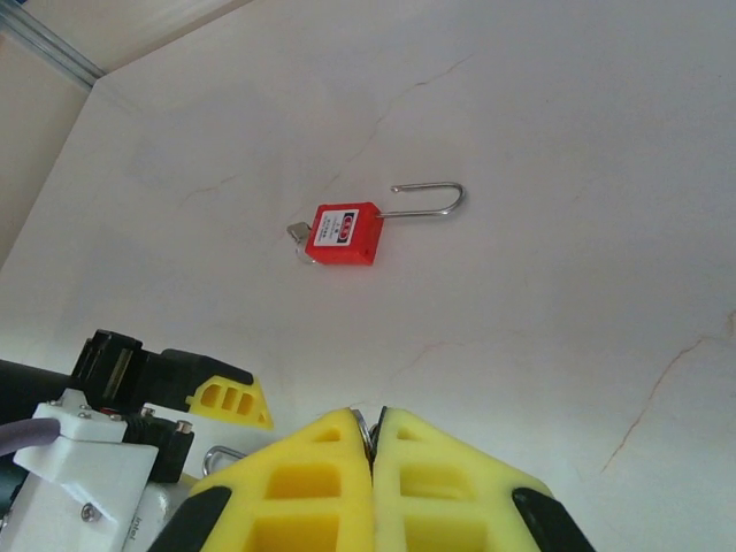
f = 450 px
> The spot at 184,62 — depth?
607 mm.
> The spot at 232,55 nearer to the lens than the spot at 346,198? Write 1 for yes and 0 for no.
0
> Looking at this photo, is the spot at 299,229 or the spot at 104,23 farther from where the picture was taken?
The spot at 104,23.
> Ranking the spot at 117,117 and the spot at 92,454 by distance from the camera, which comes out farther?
The spot at 117,117.
